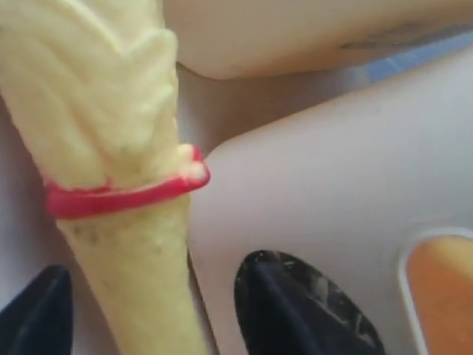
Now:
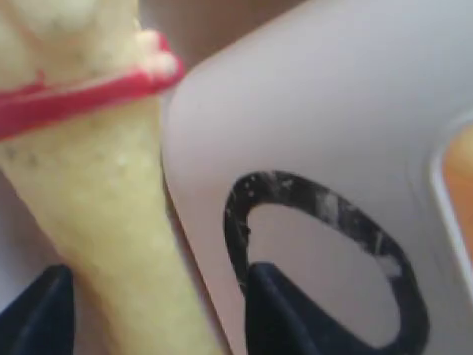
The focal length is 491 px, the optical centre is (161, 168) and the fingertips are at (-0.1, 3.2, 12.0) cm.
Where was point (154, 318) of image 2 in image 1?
out of view
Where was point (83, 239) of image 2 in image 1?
[126, 302]
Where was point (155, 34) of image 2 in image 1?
[191, 147]
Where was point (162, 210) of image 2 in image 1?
[186, 282]
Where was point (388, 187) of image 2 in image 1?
[366, 279]
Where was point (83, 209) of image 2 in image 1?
[127, 278]
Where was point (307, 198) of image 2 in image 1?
[304, 278]
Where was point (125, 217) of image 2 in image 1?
[159, 287]
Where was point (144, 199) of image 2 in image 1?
[174, 273]
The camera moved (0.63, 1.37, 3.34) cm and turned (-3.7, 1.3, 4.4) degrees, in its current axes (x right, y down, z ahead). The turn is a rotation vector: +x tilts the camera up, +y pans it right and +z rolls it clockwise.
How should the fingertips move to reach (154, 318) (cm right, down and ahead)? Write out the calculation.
Same point in image 1: out of view, so can't triangulate
Depth: about 12.1 cm
Right of the camera = (x - centre x) * depth / focal length = (154 - 161) * 12.1 / 491 = -0.2 cm
Down from the camera = (y - centre y) * depth / focal length = (318 - 168) * 12.1 / 491 = 3.7 cm
From the fingertips = (right, down, depth) - fingertips = (-0.2, 3.7, 12.1) - (-0.1, 3.2, 12.0) = (-0.1, 0.5, 0.1) cm
Is that point where the fingertips would close? yes
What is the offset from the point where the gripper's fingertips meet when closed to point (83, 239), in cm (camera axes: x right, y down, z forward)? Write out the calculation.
Same point in image 1: (126, 302)
Lens distortion: small
With the camera's turn undone = (126, 302) rotated by (3.7, -1.3, -4.4) degrees = (124, 271)
Parallax in x = 124 - 83 = 41 px
Pixels from centre = 124 - 161 = -37 px
Depth = (focal length * move right - pixels from centre * move ahead) / parallax = (491 * 0.63 - (-37) * 3.34) / 41 = (309.33 - (-123.58)) / 41 = 432.91 / 41 = 10.6 cm
Right of the camera = (x - centre x) * depth / focal length = (83 - 161) * 10.6 / 491 = -1.7 cm
Down from the camera = (y - centre y) * depth / focal length = (239 - 168) * 10.6 / 491 = 1.5 cm
From the fingertips = (right, down, depth) - fingertips = (-1.7, 1.5, 10.6) - (-0.1, 3.2, 12.0) = (-1.6, -1.7, -1.4) cm
Is that point where the fingertips would close? no
